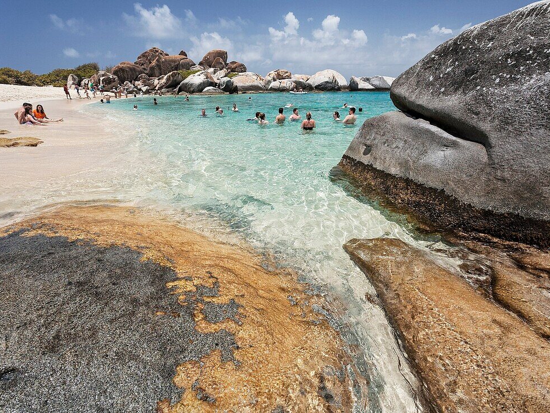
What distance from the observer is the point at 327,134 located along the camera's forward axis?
1263 cm

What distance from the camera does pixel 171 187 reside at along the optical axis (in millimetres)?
6221

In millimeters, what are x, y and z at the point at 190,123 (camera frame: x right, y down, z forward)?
(-5190, -5088, 16139)

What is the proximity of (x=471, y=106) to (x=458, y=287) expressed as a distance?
2.93m

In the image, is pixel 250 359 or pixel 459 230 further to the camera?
pixel 459 230

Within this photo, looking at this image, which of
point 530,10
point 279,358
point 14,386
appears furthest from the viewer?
point 530,10

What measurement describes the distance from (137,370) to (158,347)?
0.60ft

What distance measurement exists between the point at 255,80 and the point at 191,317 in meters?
55.4

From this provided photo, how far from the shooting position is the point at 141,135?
11957mm

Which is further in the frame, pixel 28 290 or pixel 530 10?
pixel 530 10

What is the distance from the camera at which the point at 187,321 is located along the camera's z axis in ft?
6.89

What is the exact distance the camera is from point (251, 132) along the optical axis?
13.4m

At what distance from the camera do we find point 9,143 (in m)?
8.36

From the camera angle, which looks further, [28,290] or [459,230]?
[459,230]

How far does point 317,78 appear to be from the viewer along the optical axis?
53.7 m

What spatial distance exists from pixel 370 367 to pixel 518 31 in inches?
204

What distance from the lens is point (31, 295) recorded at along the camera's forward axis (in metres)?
2.04

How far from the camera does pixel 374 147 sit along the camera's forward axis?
5721 mm

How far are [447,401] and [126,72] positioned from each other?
6116 cm

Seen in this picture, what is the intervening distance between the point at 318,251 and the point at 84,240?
307cm

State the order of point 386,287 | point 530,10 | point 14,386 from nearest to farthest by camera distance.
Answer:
point 14,386 < point 386,287 < point 530,10

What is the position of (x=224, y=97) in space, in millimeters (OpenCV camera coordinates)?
(-7815, -16936, 40994)

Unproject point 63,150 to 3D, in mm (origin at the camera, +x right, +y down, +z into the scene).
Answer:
(-6819, -1799, 8417)
